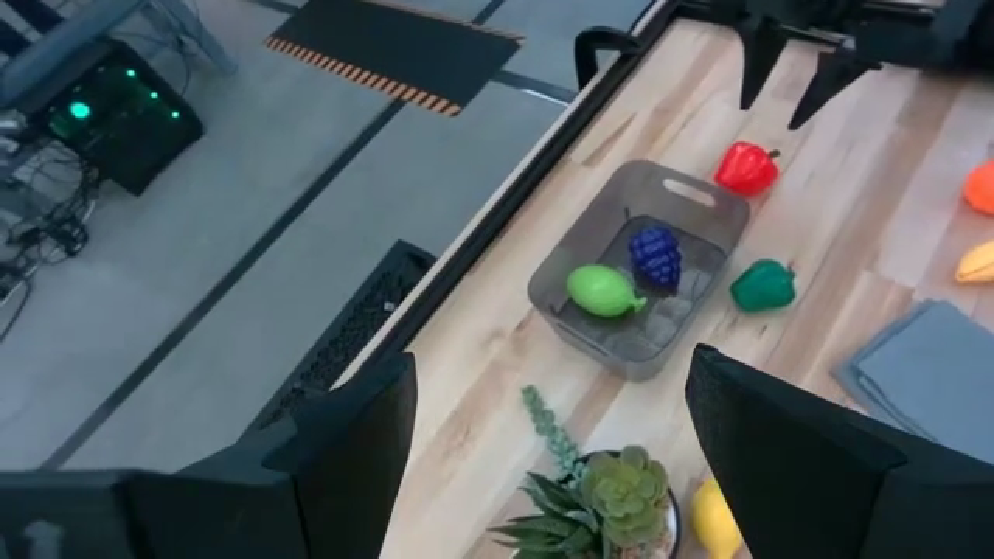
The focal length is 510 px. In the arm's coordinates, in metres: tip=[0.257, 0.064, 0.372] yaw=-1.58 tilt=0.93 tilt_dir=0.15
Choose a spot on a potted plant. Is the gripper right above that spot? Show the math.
Potted plant: at (606, 517)
Where the gripper would land: (604, 534)
Gap right in the picture ≈ 0.002 m
Gap up in the picture ≈ 0.011 m
Picture right, in the arm's axes = (cos(yaw), sin(yaw)) = (cos(-1.58), sin(-1.58)) = (-0.009, -1.000)
Picture up, in the arm's axes = (-sin(yaw), cos(yaw)) = (1.000, -0.009)
Move = gap right × picture right + gap up × picture up = 0.002 × (-0.009, -1.000) + 0.011 × (1.000, -0.009) = (0.011, -0.002) m
New position = tip + move = (0.257, 0.064) + (0.011, -0.002) = (0.268, 0.062) m
Length of the move = √(0.011² + (-0.002)²) = 0.011 m
Lined up (within 0.02 m)? 0.011 < 0.02, so yes
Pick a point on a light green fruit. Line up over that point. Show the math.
Light green fruit: at (598, 288)
Where the gripper would land: (604, 534)
Gap right in the picture ≈ 0.016 m
Gap up in the picture ≈ 0.221 m
Picture right, in the arm's axes = (cos(yaw), sin(yaw)) = (cos(-1.58), sin(-1.58)) = (-0.009, -1.000)
Picture up, in the arm's axes = (-sin(yaw), cos(yaw)) = (1.000, -0.009)
Move = gap right × picture right + gap up × picture up = 0.016 × (-0.009, -1.000) + 0.221 × (1.000, -0.009) = (0.221, -0.018) m
New position = tip + move = (0.257, 0.064) + (0.221, -0.018) = (0.478, 0.046) m
Length of the move = √(0.221² + (-0.018)²) = 0.222 m
Lined up before moving (within 0.02 m)? 0.222 ≥ 0.02, so no
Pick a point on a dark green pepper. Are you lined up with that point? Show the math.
Dark green pepper: at (764, 292)
Where the gripper would land: (604, 534)
Gap right in the picture ≈ 0.166 m
Gap up in the picture ≈ 0.200 m
Picture right, in the arm's axes = (cos(yaw), sin(yaw)) = (cos(-1.58), sin(-1.58)) = (-0.009, -1.000)
Picture up, in the arm's axes = (-sin(yaw), cos(yaw)) = (1.000, -0.009)
Move = gap right × picture right + gap up × picture up = 0.166 × (-0.009, -1.000) + 0.200 × (1.000, -0.009) = (0.199, -0.168) m
New position = tip + move = (0.257, 0.064) + (0.199, -0.168) = (0.456, -0.104) m
Length of the move = √(0.199² + (-0.168)²) = 0.260 m
Lined up (within 0.02 m)? 0.260 ≥ 0.02, so no
